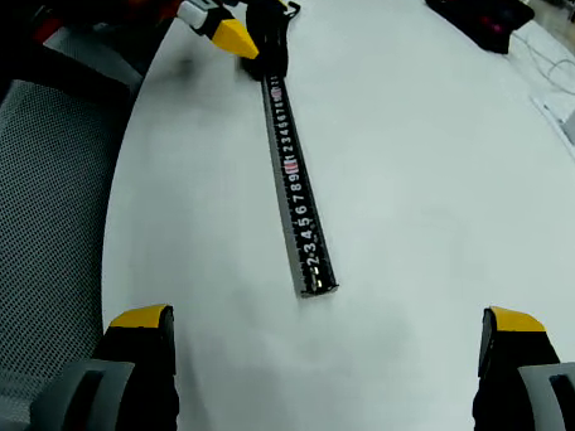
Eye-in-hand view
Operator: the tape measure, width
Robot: around 24 mm
